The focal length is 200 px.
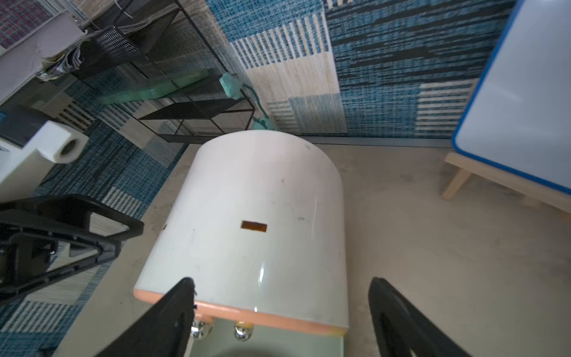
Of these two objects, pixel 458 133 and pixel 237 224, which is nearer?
pixel 237 224

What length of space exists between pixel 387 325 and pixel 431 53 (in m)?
0.38

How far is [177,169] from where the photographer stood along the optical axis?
2.431 ft

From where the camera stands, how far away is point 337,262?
202 mm

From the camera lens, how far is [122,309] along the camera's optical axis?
507mm

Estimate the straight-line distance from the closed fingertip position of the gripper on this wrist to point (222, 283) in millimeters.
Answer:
85

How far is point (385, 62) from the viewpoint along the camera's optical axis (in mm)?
347

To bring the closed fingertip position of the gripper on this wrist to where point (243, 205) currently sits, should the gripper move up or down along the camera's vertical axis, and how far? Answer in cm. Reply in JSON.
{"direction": "up", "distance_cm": 2.5}

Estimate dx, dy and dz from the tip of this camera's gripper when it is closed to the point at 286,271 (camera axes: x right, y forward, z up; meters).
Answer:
(0.003, 0.074, -0.024)

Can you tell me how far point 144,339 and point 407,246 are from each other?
36.7cm

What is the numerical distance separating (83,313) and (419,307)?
81.7cm

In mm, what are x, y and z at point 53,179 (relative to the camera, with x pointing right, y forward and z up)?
(-618, 540, -6)

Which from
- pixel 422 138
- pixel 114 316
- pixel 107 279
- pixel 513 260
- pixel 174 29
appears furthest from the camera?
pixel 107 279

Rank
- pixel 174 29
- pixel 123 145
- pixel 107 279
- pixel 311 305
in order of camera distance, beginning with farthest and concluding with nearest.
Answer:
pixel 123 145 > pixel 107 279 > pixel 174 29 > pixel 311 305

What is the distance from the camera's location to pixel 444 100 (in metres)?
0.36

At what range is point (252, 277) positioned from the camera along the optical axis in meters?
0.16

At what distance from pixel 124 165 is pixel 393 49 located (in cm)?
80.7

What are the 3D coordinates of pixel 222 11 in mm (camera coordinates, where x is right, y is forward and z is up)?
(-116, 386, 297)

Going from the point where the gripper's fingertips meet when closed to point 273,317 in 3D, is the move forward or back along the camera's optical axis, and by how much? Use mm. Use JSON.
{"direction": "forward", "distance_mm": 59}

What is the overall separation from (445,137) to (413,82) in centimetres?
14.2

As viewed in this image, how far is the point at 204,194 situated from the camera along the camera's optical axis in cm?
20.8

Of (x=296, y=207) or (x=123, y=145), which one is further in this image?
(x=123, y=145)

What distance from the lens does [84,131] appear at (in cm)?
58.0

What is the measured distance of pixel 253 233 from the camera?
17.8cm

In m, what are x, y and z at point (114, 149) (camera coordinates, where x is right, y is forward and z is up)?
(-0.541, 0.644, 0.081)

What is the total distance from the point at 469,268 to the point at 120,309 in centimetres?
74.2

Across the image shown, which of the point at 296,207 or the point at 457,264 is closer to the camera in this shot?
the point at 296,207
